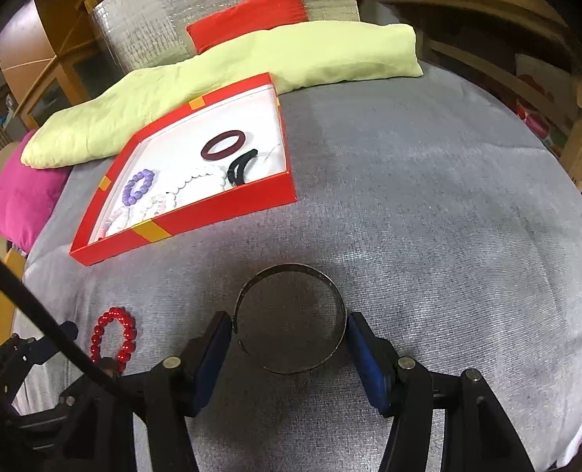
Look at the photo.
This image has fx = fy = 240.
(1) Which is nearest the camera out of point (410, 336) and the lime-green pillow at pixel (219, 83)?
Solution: Point (410, 336).
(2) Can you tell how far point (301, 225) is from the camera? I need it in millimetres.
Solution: 169 mm.
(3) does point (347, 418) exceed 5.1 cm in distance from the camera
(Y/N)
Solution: Y.
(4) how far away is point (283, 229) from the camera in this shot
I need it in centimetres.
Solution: 17.0 cm.
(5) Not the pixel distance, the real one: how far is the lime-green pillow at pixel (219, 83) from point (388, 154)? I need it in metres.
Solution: 0.304 m.
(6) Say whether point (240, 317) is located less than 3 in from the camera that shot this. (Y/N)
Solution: N.
